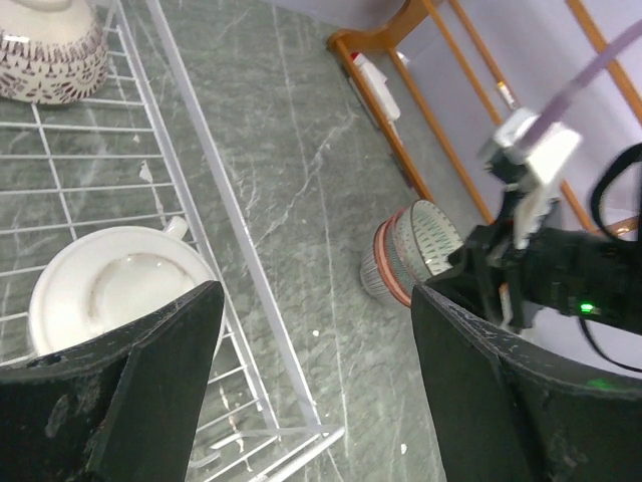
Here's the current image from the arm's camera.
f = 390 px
(1) Could you estimate how far the point at <61, 194> is from the camera?
Options: 175 mm | 533 mm | 931 mm | 306 mm
Solution: 306 mm
(2) Nearer to camera: the point at <199, 449>, or the point at <364, 233>?
Options: the point at <364, 233> | the point at <199, 449>
Solution: the point at <199, 449>
(3) Distance of the point at <333, 311> from the lens?
Options: 1384 mm | 436 mm | 2465 mm | 777 mm
Solution: 436 mm
(4) How far from the camera would you say the point at <156, 301> is?
Options: 411 mm | 223 mm | 760 mm | 120 mm
Solution: 223 mm
(5) What's the depth to the point at <484, 264>?
Options: 512 mm | 272 mm
Solution: 272 mm
(6) Would you say the point at <518, 63> sits under 1200 mm away from the camera?
Options: Yes | No
Solution: Yes
(7) Let me check the distance from the point at <199, 449> to the point at <484, 264>.
Options: 448 mm | 253 mm | 143 mm
Solution: 253 mm
